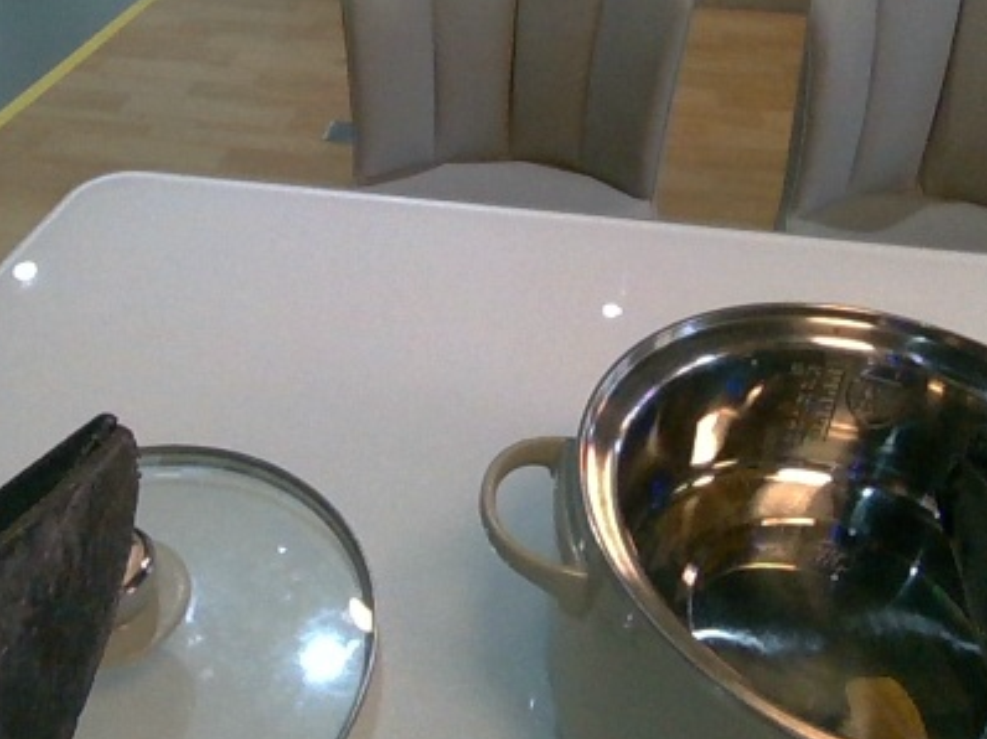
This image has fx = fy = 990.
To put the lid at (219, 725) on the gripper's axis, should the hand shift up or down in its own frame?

Down.

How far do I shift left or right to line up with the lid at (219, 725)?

Left: 10.8 cm.

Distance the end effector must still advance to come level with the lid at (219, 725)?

19.1 cm.

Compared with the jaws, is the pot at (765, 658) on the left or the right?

Right.

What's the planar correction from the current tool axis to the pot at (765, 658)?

Right: 13.1 cm; down: 30.3 cm.

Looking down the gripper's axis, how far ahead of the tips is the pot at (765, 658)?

20.6 cm.

